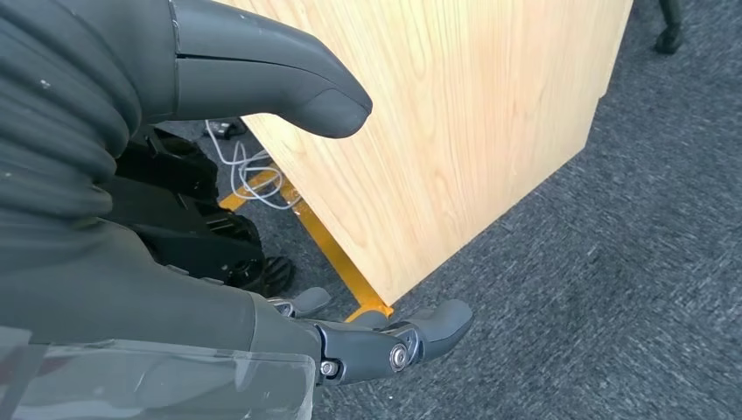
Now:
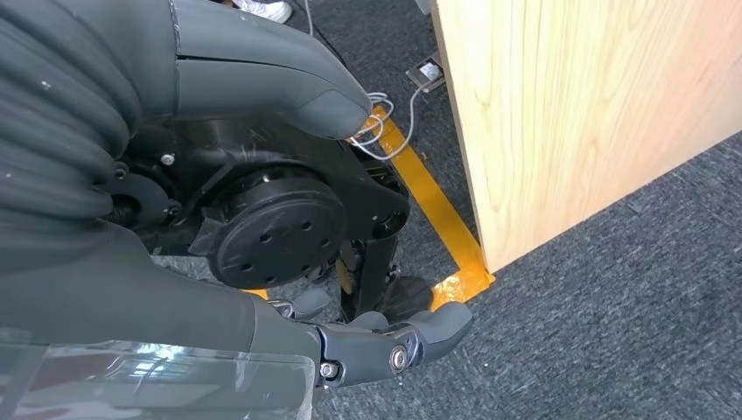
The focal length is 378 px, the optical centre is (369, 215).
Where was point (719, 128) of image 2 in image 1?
[559, 150]
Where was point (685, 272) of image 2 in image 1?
[552, 279]
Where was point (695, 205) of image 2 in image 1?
[554, 218]
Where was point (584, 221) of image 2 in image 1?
[466, 245]
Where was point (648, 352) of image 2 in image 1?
[530, 358]
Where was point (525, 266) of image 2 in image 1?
[419, 294]
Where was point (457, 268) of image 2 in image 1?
[358, 305]
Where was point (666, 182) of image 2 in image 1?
[530, 201]
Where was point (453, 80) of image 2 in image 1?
[256, 136]
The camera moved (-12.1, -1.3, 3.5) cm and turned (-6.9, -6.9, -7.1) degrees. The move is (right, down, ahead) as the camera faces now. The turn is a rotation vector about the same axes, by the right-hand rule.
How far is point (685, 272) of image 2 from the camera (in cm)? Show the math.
In image 1: (552, 279)
Lens distortion: small
Corrected for the turn = (552, 279) rotated by (6.9, 6.9, 7.1) degrees = (601, 262)
Disparity in x = 601 - 685 = -84 px
Pixels from centre = 601 - 369 = 232 px
Depth = (focal length * move right - pixels from centre * move ahead) / disparity = (378 * (-12.1) - 232 * 3.5) / (-84) = (-4573.8 - 812) / (-84) = -5385.8 / (-84) = 64.1 cm
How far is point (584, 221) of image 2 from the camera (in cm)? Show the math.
In image 1: (466, 245)
Lens distortion: small
Corrected for the turn = (466, 245) rotated by (6.9, 6.9, 7.1) degrees = (514, 215)
Disparity in x = 514 - 584 = -70 px
Pixels from centre = 514 - 369 = 145 px
Depth = (focal length * move right - pixels from centre * move ahead) / disparity = (378 * (-12.1) - 145 * 3.5) / (-70) = (-4573.8 - 507.5) / (-70) = -5081.3 / (-70) = 72.6 cm
